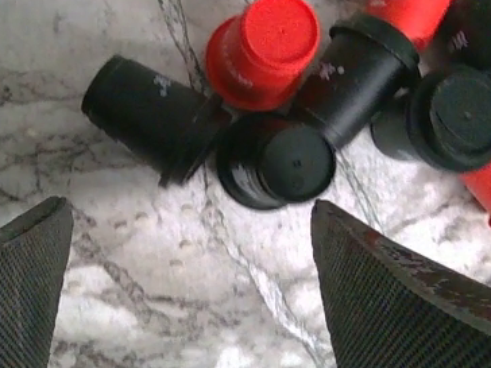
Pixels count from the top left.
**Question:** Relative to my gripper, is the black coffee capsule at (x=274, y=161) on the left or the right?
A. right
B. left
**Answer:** A

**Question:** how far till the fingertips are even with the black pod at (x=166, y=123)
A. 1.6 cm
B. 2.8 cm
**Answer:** B

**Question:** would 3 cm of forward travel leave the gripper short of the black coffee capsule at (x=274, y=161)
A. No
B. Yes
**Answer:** A

